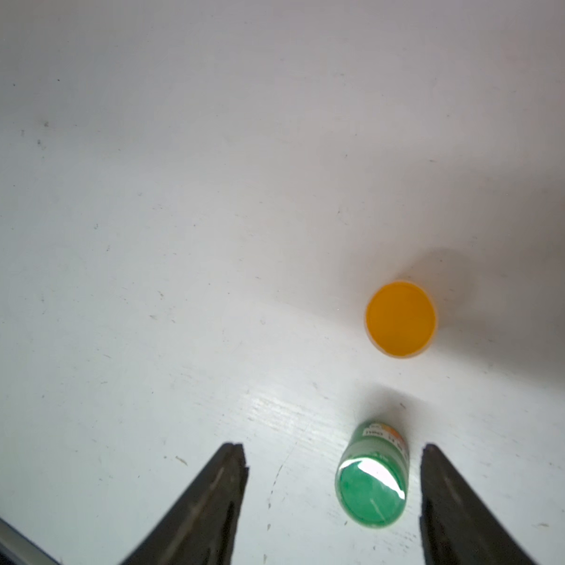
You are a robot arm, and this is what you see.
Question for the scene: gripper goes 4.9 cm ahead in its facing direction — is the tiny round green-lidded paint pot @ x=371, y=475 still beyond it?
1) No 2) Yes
1
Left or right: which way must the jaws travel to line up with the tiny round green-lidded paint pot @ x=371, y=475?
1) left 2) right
2
